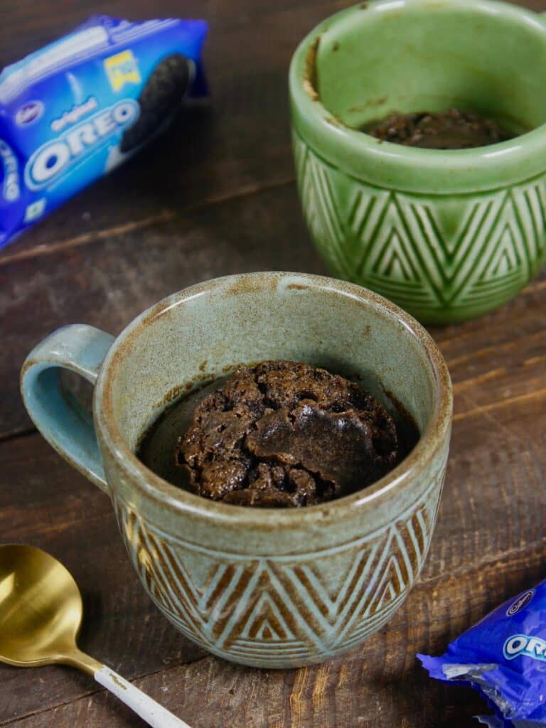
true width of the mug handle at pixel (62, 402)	22 mm.
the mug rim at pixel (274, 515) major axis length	91 mm.
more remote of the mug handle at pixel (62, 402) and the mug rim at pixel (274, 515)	The mug handle.
